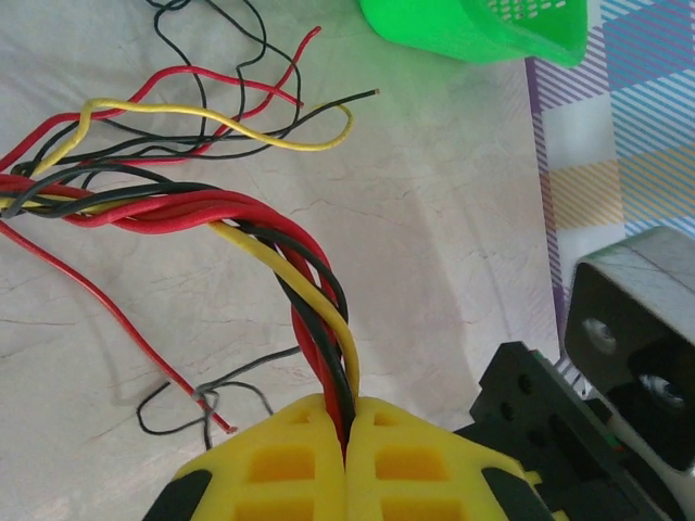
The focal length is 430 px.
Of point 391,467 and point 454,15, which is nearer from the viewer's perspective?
point 391,467

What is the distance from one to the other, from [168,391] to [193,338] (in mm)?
27

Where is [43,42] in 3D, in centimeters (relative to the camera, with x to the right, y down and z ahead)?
(-12.2, -9.0, 17.3)

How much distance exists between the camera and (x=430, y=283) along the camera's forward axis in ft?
1.193

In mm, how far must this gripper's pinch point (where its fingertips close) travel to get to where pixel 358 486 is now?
34

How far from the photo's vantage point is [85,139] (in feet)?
0.597

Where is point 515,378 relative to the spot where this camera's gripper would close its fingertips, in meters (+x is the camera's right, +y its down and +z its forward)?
(0.058, 0.004, 0.051)

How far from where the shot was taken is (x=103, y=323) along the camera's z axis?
0.602 ft

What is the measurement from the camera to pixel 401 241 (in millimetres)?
337

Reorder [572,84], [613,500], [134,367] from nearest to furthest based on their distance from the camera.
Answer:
[613,500] < [134,367] < [572,84]

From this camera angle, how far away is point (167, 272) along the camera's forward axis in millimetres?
205

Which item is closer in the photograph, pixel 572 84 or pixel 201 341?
pixel 201 341

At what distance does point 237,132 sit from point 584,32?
1.164ft

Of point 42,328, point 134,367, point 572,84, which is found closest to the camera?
point 42,328

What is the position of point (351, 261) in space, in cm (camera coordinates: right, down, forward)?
(0.7, -0.1, 29.6)

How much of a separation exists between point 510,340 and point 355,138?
0.986ft

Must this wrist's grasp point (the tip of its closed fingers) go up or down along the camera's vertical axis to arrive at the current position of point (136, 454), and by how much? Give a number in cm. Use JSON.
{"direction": "down", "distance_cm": 5.1}

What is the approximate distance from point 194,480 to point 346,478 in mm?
22

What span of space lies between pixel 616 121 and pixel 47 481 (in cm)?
67.7

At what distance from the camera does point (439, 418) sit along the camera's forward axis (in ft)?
1.193

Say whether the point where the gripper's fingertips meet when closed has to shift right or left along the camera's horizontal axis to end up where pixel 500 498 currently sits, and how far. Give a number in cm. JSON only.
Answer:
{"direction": "right", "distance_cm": 2.0}

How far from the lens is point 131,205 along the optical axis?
0.079 metres

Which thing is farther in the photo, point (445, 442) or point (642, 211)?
point (642, 211)

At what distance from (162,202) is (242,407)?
0.176 m

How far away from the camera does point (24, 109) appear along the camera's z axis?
6.58 inches

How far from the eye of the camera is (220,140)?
0.229 metres

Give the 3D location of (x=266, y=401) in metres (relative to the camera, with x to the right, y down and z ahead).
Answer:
(-0.042, 0.079, 0.241)
